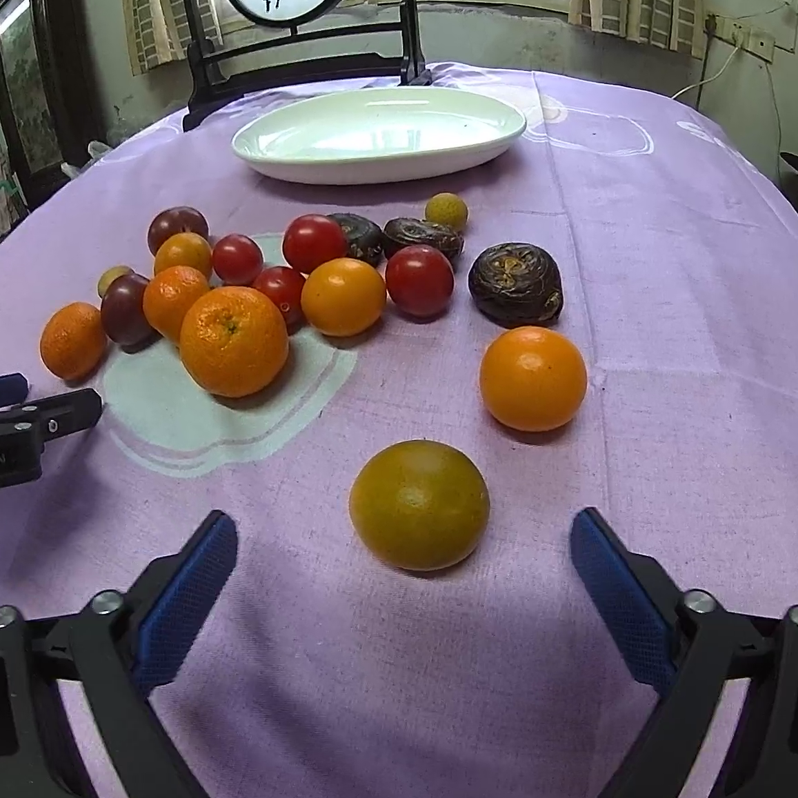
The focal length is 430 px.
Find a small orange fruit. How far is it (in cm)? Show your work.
Position in the image: (531, 371)
Edge pixels: (533, 326), (533, 431)
Size in pixels = 431 - 326 = 105 px
Physical size ≈ 3.6 cm
Depth = focal length × physical size / size in pixels = 430 × 3.6 / 105 = 14.7 cm
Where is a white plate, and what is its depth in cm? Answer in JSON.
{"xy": [377, 134], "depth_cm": 34.8}
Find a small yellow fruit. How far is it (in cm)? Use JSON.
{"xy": [446, 210], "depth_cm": 22.6}
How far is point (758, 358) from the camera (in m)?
0.162
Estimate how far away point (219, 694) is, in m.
0.099
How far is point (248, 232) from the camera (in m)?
0.258
